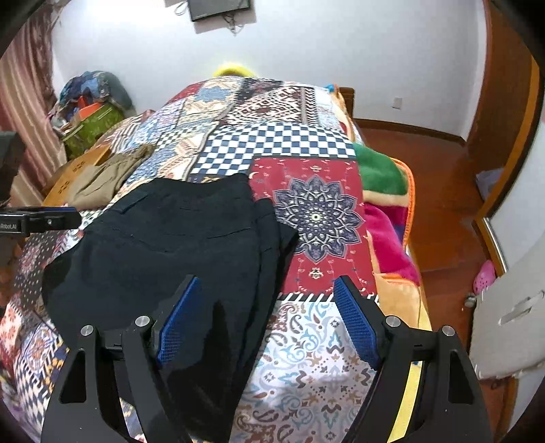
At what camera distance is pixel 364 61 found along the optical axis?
100.1 cm

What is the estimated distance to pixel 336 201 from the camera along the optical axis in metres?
0.262

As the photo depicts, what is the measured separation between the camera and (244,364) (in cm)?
13.0

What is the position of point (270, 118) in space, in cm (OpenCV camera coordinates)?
(0.7, -22.0, 39.1)

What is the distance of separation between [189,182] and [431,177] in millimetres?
1352

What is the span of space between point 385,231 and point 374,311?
0.225 meters

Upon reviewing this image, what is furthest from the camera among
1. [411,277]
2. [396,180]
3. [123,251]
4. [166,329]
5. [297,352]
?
[396,180]

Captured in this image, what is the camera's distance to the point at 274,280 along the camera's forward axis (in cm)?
17.0

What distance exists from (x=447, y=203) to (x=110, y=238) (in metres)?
1.374

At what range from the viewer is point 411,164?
3.519 ft

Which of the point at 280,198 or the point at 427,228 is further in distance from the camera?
the point at 427,228

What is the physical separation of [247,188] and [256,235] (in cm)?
6.9

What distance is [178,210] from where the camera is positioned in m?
0.227

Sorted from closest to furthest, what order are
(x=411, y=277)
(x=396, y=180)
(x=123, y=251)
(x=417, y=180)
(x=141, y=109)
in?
1. (x=123, y=251)
2. (x=411, y=277)
3. (x=396, y=180)
4. (x=417, y=180)
5. (x=141, y=109)

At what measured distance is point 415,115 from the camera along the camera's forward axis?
1.236 metres

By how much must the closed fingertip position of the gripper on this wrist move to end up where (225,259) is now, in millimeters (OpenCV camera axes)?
(-36, -9, 47)

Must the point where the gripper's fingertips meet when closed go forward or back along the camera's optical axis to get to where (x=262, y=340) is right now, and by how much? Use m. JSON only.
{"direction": "forward", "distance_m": 0.034}

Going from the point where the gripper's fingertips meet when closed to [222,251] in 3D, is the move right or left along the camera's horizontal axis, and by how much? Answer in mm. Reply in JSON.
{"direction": "left", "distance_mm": 40}

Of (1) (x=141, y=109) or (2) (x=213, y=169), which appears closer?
(2) (x=213, y=169)

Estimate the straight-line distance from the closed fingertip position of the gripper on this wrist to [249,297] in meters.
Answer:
0.035

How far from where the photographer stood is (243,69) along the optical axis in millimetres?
1144

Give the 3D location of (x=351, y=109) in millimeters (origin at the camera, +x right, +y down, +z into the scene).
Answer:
(366, -507, 761)

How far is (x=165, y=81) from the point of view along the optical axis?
46.31 inches

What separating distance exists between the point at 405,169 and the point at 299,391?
337 millimetres

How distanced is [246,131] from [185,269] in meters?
0.281

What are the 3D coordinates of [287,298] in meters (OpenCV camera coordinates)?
(0.021, 0.069, 0.196)
